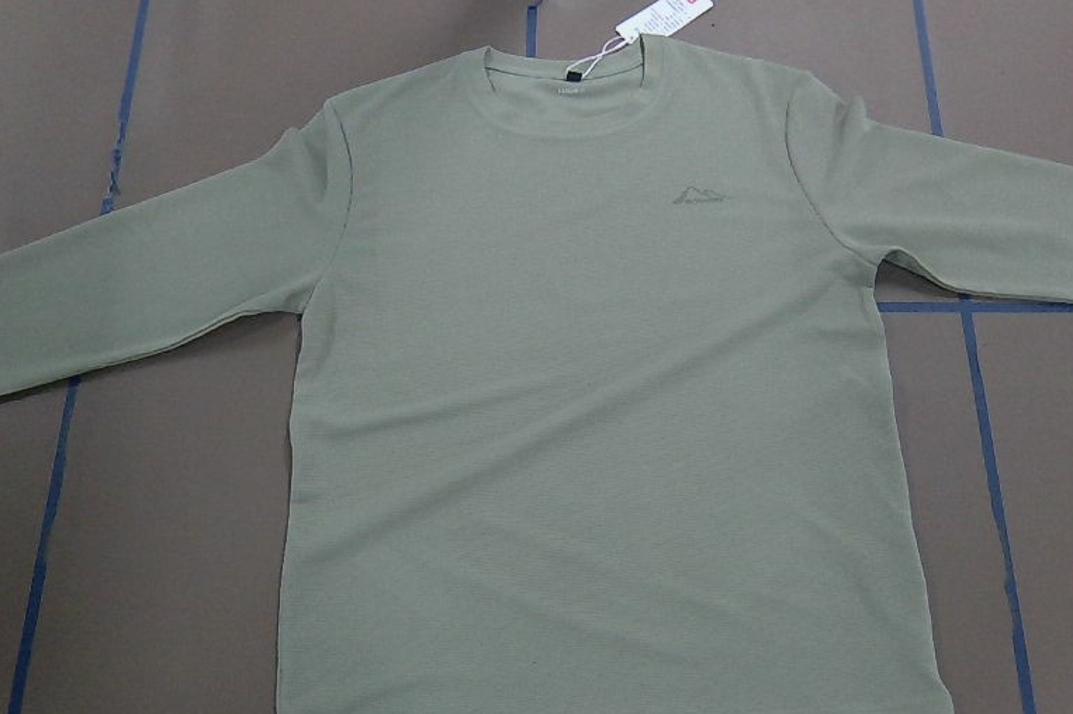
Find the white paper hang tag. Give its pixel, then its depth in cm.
(681, 7), 102.4 cm
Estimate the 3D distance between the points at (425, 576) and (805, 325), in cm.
40.6
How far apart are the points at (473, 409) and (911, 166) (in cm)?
49.4
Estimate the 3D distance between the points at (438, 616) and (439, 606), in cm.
0.8
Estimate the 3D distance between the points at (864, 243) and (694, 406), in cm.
22.9
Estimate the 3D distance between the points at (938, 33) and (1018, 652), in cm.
63.3
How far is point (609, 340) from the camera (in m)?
0.889
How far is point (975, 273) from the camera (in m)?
0.914
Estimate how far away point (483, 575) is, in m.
0.812
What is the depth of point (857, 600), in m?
0.803
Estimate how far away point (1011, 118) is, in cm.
98.0
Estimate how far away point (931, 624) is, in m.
0.796
